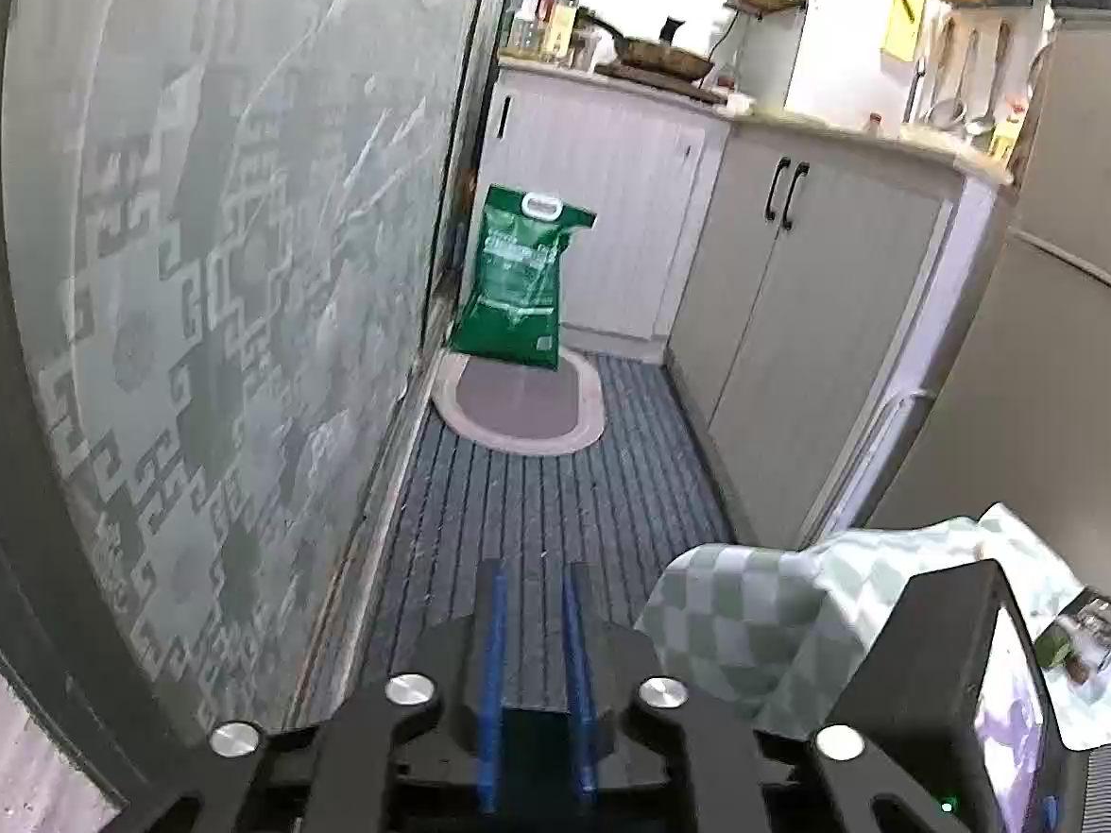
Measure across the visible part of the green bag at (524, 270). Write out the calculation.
Physical size ≈ 42.0 cm
Opposite edges: (503, 359), (543, 194)
Size in pixels = √((543 - 503)² + (359 - 194)²) = 170 px
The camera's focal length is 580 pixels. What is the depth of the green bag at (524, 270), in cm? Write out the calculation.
Distance from the camera = focal length × physical size / size in pixels = 580 × 42.0 / 170 = 143.3 cm
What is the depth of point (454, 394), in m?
1.227
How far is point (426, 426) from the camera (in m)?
1.119
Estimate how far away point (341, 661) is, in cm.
58.8
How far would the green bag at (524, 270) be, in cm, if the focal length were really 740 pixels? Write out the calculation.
Distance from the camera = focal length × physical size / size in pixels = 740 × 42.0 / 170 = 182.8 cm
